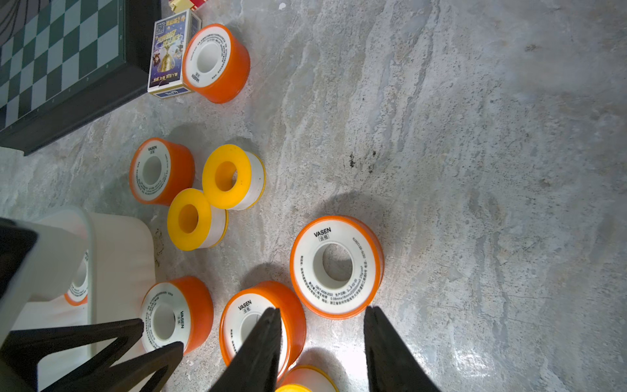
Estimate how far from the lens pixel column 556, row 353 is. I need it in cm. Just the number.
13.2
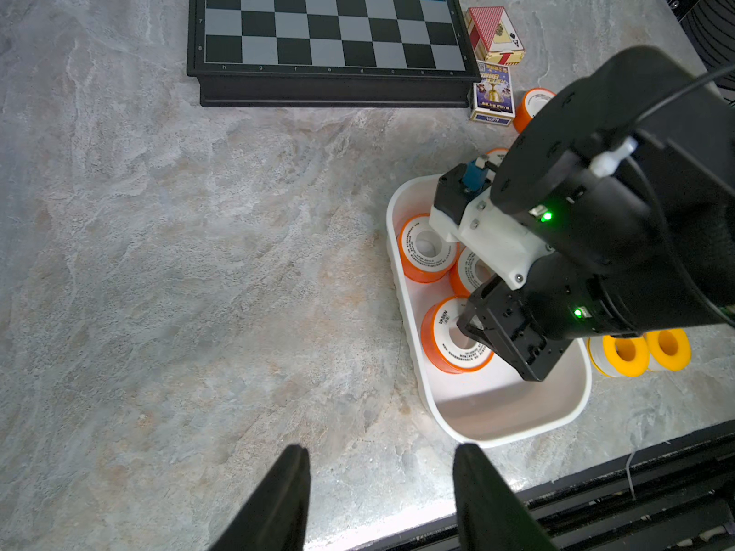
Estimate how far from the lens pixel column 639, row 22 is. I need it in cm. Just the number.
54.0
